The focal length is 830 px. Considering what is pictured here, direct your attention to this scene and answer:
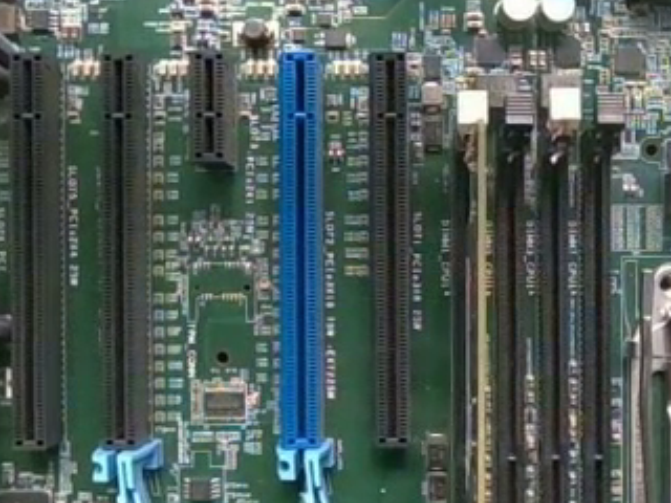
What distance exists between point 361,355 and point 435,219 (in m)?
0.04

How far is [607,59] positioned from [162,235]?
11.4 centimetres

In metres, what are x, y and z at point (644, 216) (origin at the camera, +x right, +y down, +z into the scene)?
(0.074, -0.008, 0.192)

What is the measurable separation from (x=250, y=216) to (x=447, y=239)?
0.154ft

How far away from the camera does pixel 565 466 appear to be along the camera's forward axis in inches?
7.43

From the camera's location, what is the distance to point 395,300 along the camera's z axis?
193 millimetres

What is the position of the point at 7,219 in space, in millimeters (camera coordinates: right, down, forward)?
(-77, -7, 204)

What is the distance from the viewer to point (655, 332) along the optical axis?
0.621ft

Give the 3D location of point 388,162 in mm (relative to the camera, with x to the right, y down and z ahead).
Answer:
(13, -21, 193)

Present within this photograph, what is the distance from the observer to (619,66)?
0.636 feet

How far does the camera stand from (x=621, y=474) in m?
0.19

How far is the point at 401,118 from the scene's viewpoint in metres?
0.19

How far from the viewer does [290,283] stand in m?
0.19

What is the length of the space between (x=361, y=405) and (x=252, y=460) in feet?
0.10

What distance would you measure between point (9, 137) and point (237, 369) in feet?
0.25

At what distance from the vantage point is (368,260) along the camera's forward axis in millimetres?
197

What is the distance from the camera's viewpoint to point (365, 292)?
19.7cm

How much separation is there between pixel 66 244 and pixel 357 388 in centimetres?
7.7
